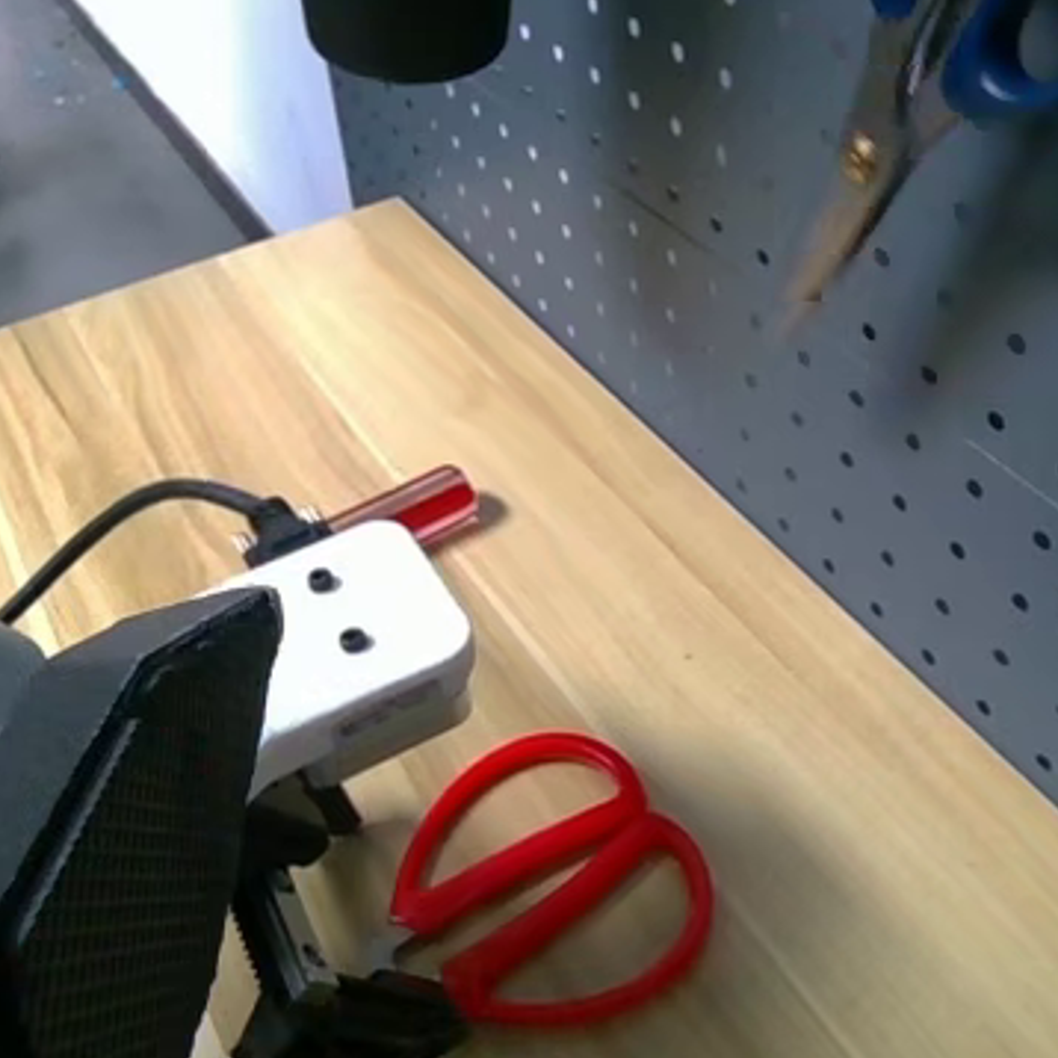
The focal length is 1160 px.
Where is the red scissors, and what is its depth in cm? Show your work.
Position in the image: (622, 831)
Endpoints: (430, 812), (681, 973)
Size in the image = sqrt((681 - 430)**2 + (973 - 812)**2) = 298 px
Actual size ~ 8.8 cm
Depth = focal length * actual size / size in the image = 1160 * 8.8 / 298 = 34.3 cm
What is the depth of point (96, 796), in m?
0.068
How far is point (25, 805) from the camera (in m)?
0.066
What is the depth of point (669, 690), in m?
0.377
